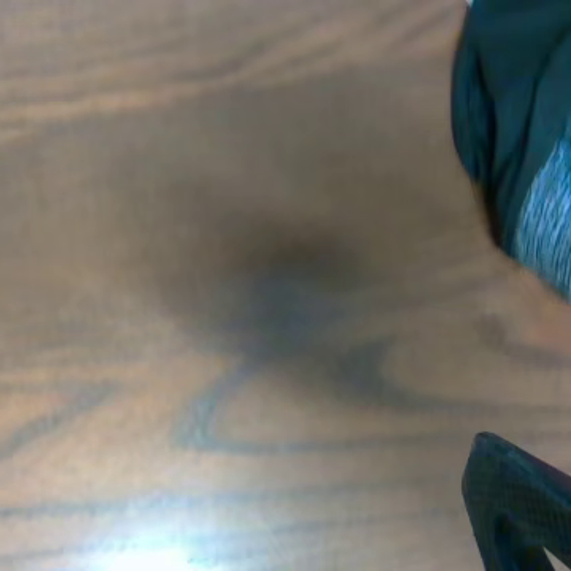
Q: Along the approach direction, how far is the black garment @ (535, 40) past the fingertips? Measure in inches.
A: About 10.6 in, forward only.
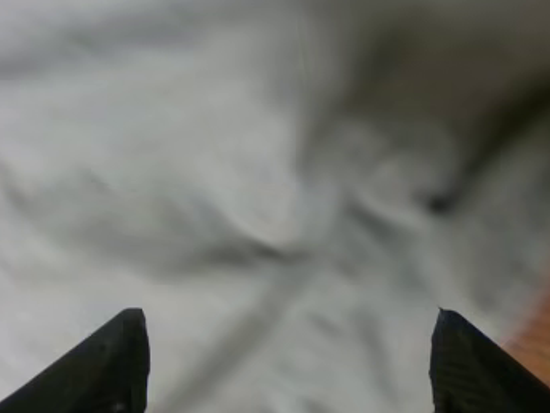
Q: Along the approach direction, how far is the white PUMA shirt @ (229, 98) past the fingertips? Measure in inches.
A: About 4.3 in, forward only.
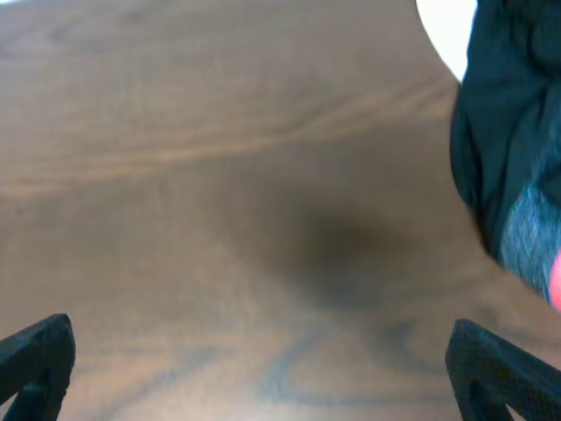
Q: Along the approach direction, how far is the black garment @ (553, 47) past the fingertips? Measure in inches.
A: About 11.7 in, forward only.
